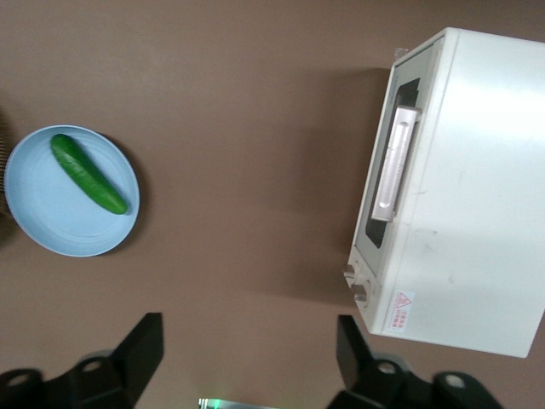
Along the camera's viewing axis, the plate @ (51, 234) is 23.1 inches out.
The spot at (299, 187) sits 22.6 inches from the camera.
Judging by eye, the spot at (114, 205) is 21.8 inches from the camera.
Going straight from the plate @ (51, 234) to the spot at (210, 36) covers 17.6 inches.
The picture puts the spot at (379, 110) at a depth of 21.5 inches.
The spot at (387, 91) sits 20.4 inches from the camera.
